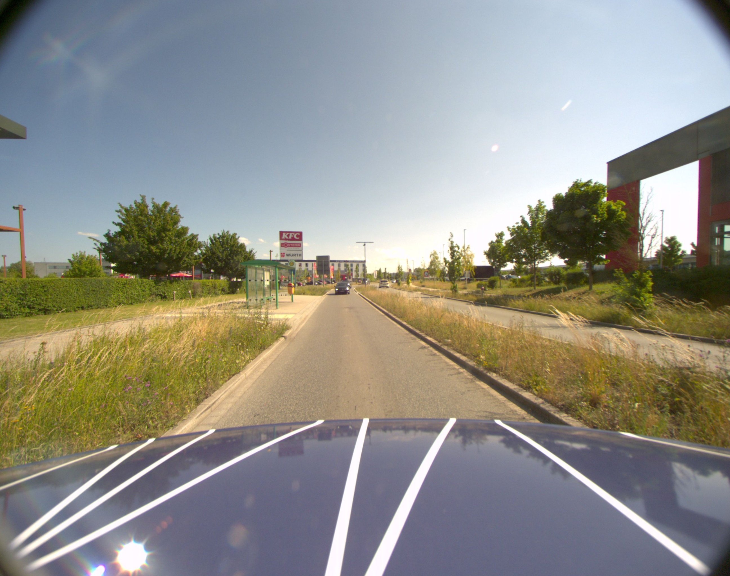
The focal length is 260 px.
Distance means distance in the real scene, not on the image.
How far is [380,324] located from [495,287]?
27.7m

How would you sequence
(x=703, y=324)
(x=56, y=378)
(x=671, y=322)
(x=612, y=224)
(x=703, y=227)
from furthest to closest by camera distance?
(x=703, y=227), (x=612, y=224), (x=703, y=324), (x=671, y=322), (x=56, y=378)

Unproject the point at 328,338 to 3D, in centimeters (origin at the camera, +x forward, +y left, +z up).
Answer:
(802, 120, -150)

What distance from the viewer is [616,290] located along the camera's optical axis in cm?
957

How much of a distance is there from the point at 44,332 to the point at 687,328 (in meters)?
18.8

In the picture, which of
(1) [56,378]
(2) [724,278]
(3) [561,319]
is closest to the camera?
(1) [56,378]

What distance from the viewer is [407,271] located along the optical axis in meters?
42.1

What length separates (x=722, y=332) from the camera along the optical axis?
21.3 ft

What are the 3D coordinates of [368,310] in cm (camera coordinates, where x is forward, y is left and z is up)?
(1464, -10, -113)

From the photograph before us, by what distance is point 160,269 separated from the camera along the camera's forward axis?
51.7ft

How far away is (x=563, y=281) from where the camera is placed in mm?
26732

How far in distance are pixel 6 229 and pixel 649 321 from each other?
27839mm

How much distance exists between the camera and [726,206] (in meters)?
16.5

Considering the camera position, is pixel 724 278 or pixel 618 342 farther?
pixel 724 278

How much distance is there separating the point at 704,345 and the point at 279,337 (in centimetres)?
1146

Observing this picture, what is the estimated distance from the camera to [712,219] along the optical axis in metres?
17.0

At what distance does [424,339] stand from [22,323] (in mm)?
13398

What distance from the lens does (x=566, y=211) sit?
1853 centimetres

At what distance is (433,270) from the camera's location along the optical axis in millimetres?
50043

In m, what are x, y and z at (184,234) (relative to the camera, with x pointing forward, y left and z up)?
(16.62, 11.81, 3.62)

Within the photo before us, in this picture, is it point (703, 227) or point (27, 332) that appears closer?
point (27, 332)

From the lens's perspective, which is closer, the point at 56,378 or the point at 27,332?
the point at 56,378

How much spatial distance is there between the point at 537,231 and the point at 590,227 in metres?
7.19
